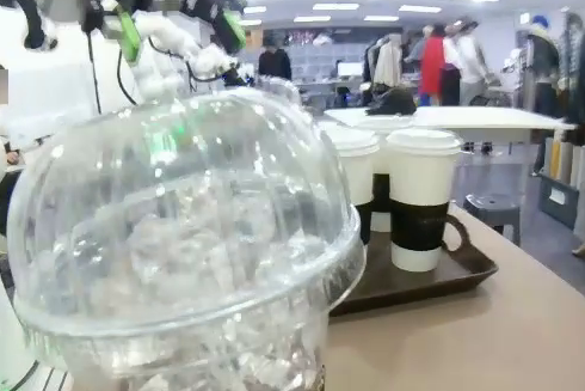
Would the tray seen at (419, 287) have to move rightward in the picture to reach its centre?
no
If the image were rotated by two quarter turns, would the white paper cup seen at (422, 156) sit on the left or right?
left
